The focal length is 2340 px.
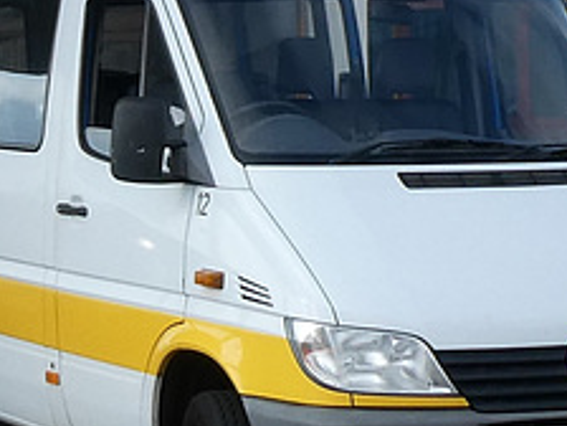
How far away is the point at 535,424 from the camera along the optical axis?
7290 millimetres

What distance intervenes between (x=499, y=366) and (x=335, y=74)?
4.50 feet

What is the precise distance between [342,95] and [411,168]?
0.42 metres

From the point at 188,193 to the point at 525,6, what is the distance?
5.32 feet

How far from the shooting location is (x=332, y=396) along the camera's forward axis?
720cm

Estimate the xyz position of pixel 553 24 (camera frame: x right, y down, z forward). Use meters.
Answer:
(1.01, -0.70, 8.76)

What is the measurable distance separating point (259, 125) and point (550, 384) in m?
1.37

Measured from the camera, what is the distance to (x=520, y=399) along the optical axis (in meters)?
7.27

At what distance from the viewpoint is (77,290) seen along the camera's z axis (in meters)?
8.59

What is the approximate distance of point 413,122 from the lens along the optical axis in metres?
8.09

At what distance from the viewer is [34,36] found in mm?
9155

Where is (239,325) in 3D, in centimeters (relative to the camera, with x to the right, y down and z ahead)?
(-14, 36, 752)

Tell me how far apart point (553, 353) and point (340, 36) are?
155 cm

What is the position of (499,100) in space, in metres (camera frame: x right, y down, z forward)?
(0.77, -0.40, 8.32)

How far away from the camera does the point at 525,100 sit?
840 centimetres

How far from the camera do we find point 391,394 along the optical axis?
7.18m

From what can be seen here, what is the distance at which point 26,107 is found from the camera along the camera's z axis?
9.10m

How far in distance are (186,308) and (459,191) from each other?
99 centimetres
